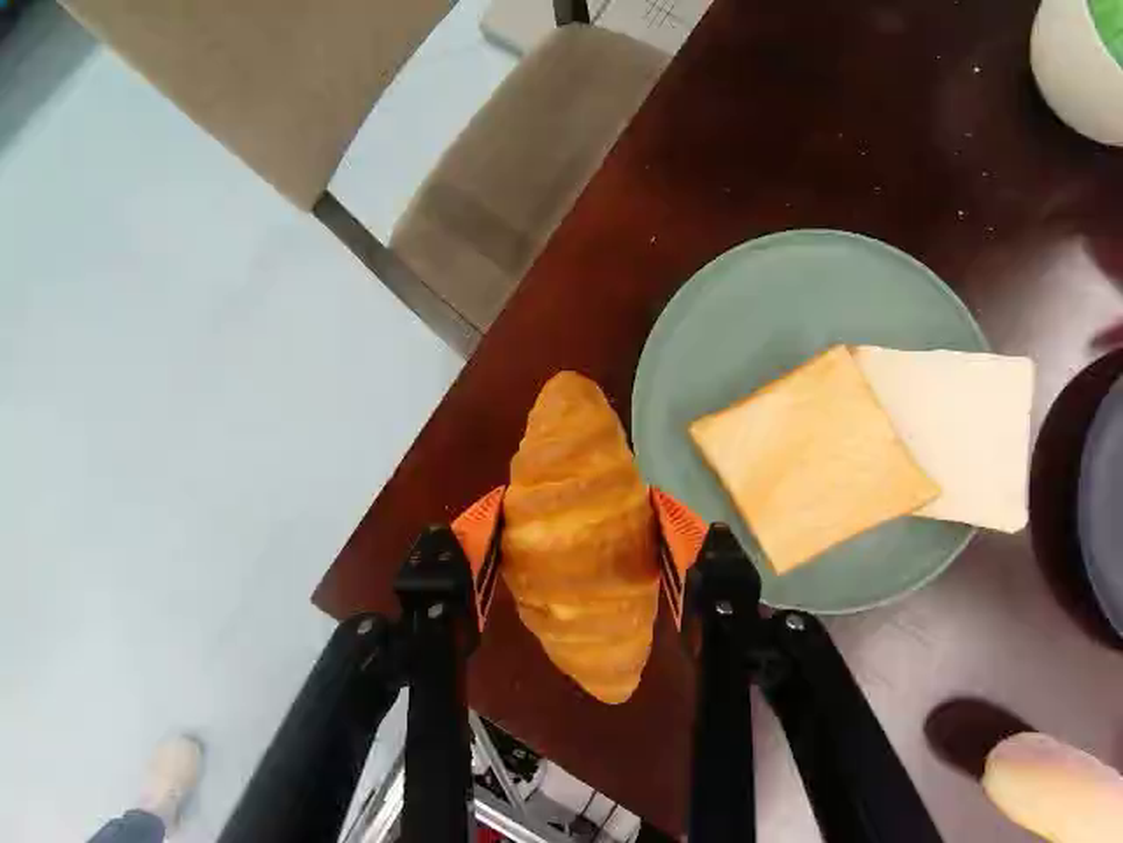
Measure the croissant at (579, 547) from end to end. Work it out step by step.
True size ~ 12.7 cm
Edge pixels: (579, 376), (579, 684)
Apparent size = 684 - 376 = 308 px
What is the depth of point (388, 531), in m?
0.291
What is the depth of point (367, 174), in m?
1.020
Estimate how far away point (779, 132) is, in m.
0.308
